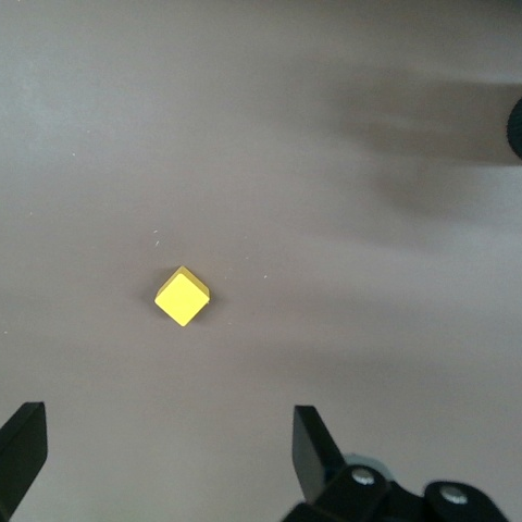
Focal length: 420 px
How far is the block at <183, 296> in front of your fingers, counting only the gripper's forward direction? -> 34.7 cm in the pointing direction.
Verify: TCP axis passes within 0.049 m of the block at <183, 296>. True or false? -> true
